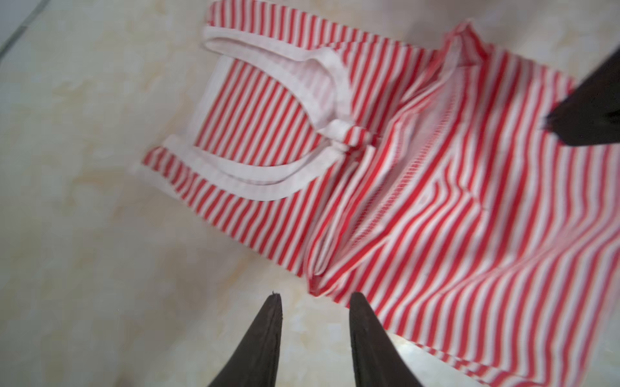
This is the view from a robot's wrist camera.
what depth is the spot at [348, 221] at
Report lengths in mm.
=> About 172 mm.
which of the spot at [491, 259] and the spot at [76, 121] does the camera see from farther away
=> The spot at [76, 121].
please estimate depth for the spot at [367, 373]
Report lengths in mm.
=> About 70 mm.
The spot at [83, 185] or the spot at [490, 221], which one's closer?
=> The spot at [490, 221].
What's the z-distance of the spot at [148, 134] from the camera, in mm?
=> About 214 mm.
